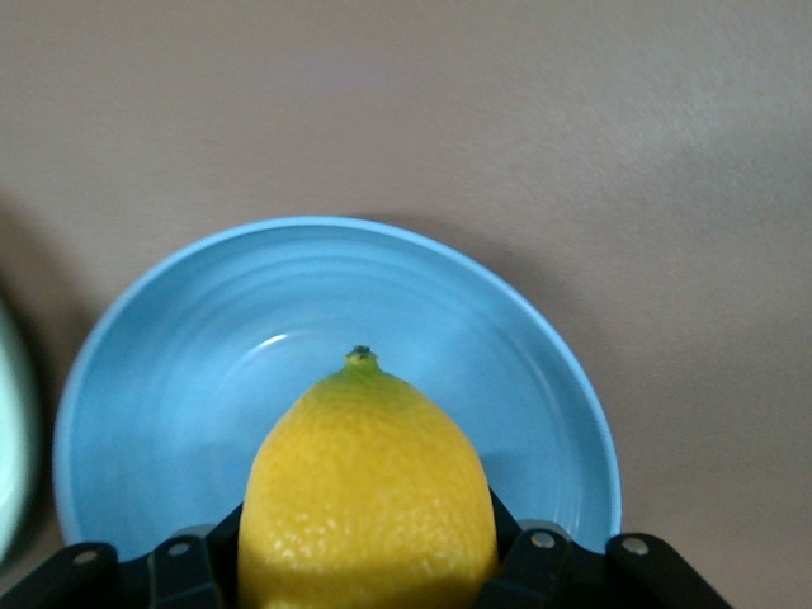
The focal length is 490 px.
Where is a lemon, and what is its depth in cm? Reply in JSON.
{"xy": [368, 510], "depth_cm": 9.5}
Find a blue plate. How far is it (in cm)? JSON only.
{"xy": [190, 368], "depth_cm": 18.3}
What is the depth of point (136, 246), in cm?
18.8
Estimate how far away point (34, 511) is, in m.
0.205
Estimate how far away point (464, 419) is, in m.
0.178
